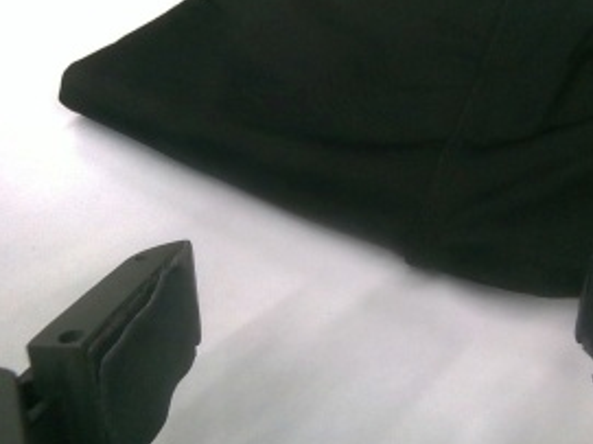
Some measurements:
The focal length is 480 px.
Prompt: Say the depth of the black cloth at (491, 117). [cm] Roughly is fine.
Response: 17 cm

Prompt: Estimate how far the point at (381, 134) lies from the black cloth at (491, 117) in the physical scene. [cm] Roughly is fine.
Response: 4 cm

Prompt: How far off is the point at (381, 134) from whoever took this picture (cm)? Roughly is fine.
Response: 16 cm

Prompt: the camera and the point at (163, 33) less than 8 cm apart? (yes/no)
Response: no

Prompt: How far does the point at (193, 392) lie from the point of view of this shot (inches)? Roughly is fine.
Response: 5 in

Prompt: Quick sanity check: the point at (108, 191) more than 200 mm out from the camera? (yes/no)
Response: no

